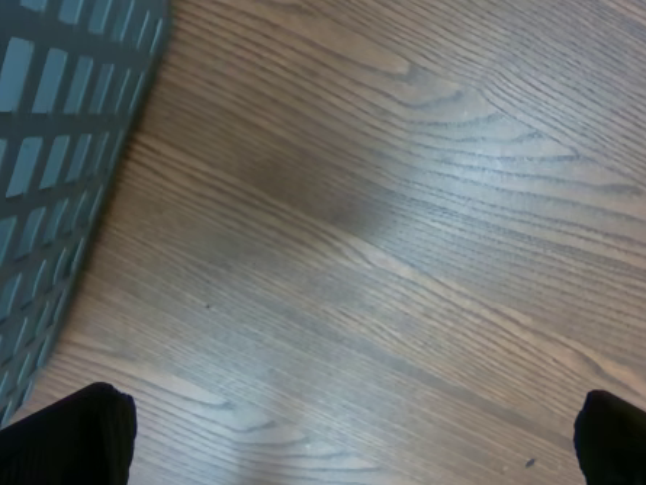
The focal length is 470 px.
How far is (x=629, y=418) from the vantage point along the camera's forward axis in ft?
0.25

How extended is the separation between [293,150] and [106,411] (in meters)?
0.26

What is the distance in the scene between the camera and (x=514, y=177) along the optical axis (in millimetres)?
322

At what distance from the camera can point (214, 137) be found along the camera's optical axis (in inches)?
12.97

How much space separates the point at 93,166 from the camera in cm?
27.0

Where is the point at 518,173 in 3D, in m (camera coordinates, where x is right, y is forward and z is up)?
(0.137, 0.321, 0.048)

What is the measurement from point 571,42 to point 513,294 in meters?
0.18

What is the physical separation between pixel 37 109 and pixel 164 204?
15.5 cm

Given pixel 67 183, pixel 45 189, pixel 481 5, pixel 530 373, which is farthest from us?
pixel 530 373

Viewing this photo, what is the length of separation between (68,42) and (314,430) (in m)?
0.31

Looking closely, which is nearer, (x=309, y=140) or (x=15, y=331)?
(x=15, y=331)

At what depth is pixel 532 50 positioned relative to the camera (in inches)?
11.97

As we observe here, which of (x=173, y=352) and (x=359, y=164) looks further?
(x=173, y=352)

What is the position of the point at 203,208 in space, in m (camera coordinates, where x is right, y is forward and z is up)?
(-0.084, 0.340, 0.024)

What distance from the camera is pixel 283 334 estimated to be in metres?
0.36

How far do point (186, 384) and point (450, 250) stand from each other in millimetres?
227

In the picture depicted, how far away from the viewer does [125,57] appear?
24.9 centimetres

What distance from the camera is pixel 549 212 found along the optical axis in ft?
1.07

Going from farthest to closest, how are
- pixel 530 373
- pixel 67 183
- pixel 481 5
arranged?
pixel 530 373, pixel 481 5, pixel 67 183

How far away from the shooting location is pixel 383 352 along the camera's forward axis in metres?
0.36

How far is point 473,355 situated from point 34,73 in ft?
1.04

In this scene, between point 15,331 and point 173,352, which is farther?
point 173,352

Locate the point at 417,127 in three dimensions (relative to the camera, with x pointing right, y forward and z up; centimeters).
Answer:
(6.5, 31.9, 7.9)
